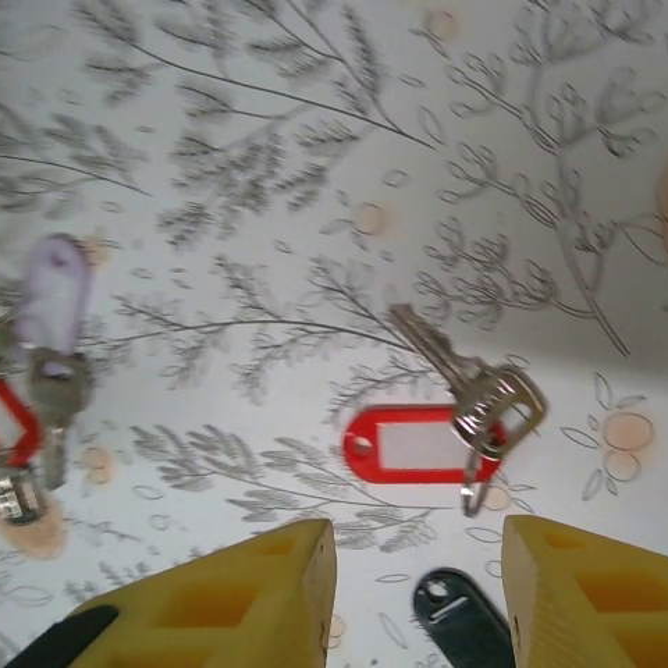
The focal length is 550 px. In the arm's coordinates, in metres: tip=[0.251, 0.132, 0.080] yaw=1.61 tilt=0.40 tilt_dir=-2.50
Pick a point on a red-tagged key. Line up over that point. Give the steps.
Red-tagged key: at (415, 448)
Where the gripper would land: (469, 430)
Offset right in the picture ~ -0.016 m
Offset up in the picture ~ -0.006 m
Picture right, in the arm's axes = (cos(yaw), sin(yaw)) = (cos(1.61), sin(1.61)) = (-0.039, 0.999)
Picture up, in the arm's axes = (-sin(yaw), cos(yaw)) = (-0.999, -0.039)
Move = offset right * picture right + offset up * picture up = -0.016 * (-0.039, 0.999) + (-0.006) * (-0.999, -0.039) = (0.007, -0.016) m
Goal = tip + move = (0.251, 0.132) + (0.007, -0.016) = (0.258, 0.116) m
Length of the move = sqrt(0.007**2 + (-0.016)**2) = 0.017 m
Already lined up (within 0.02 m)? 0.017 < 0.02, so yes
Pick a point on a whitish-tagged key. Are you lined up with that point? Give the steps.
Whitish-tagged key: at (49, 299)
Where the gripper would land: (469, 430)
Offset right in the picture ~ -0.145 m
Offset up in the picture ~ 0.040 m
Picture right, in the arm's axes = (cos(yaw), sin(yaw)) = (cos(1.61), sin(1.61)) = (-0.039, 0.999)
Picture up, in the arm's axes = (-sin(yaw), cos(yaw)) = (-0.999, -0.039)
Move = offset right * picture right + offset up * picture up = -0.145 * (-0.039, 0.999) + 0.040 * (-0.999, -0.039) = (-0.034, -0.146) m
Goal = tip + move = (0.251, 0.132) + (-0.034, -0.146) = (0.217, -0.014) m
Length of the move = sqrt((-0.034)**2 + (-0.146)**2) = 0.150 m
Lined up (within 0.02 m)? 0.150 >= 0.02, so no
